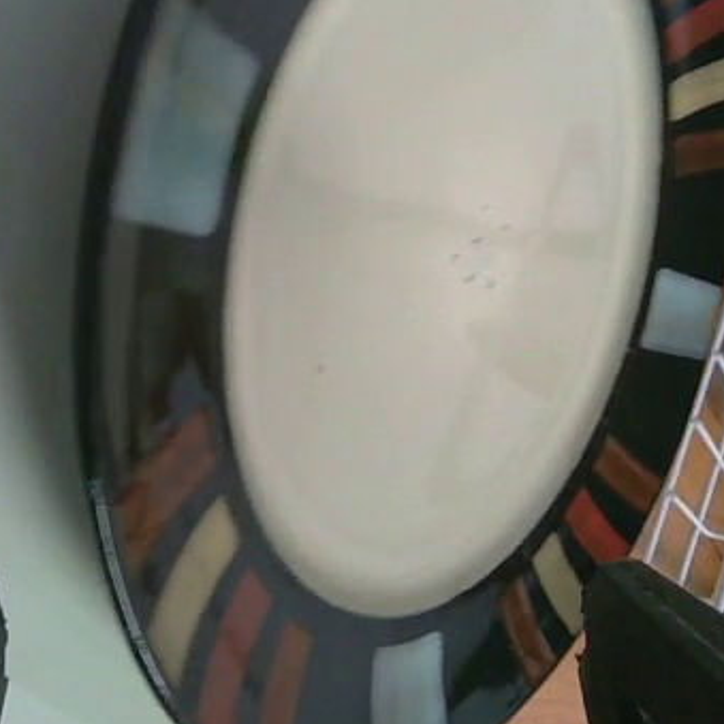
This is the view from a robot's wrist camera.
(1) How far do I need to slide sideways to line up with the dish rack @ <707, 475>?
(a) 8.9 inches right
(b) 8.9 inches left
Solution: a
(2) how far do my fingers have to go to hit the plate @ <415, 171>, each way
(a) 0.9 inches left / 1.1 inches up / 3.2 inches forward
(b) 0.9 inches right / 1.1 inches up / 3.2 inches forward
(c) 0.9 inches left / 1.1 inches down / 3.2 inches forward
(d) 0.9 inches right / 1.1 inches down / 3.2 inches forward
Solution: b
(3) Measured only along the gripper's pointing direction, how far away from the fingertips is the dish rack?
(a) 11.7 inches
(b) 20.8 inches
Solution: a
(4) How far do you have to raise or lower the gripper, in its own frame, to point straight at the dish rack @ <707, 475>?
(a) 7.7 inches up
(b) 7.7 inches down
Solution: b
